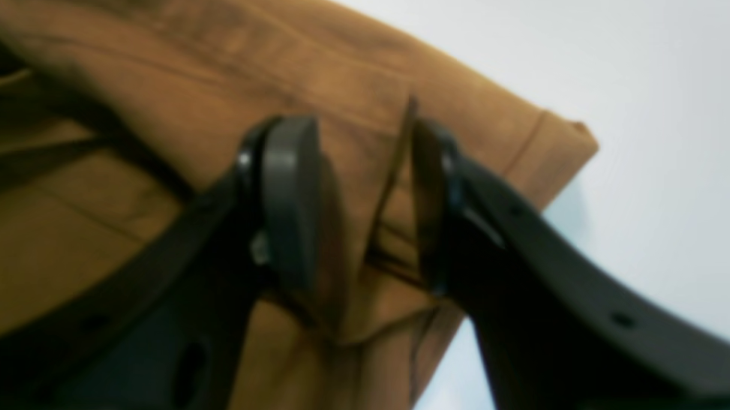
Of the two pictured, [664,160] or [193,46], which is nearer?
[193,46]

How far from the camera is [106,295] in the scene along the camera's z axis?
0.202 feet

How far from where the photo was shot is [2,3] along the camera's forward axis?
112 mm

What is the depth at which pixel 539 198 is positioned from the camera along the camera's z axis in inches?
4.80

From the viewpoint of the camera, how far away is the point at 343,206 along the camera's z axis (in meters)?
0.119

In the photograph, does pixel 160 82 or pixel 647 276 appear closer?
pixel 160 82

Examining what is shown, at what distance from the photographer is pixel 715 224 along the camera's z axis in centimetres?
16.6

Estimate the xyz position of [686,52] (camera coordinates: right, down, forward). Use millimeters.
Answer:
(132, -63, 166)

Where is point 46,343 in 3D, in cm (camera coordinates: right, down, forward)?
(-4.0, 1.7, 5.2)

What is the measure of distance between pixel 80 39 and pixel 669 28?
216 millimetres

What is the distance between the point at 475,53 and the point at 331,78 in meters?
0.071

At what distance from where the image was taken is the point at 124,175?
13.3cm

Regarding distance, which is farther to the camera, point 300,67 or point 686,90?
point 686,90

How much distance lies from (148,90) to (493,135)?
0.101m

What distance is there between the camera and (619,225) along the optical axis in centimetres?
16.3

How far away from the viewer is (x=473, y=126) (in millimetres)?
120

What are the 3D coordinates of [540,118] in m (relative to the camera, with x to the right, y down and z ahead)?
(0.052, -0.026, 0.120)

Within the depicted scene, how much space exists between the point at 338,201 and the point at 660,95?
142 mm

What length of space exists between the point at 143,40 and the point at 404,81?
7.8 cm

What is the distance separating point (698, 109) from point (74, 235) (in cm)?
23.7

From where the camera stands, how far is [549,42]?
162 mm
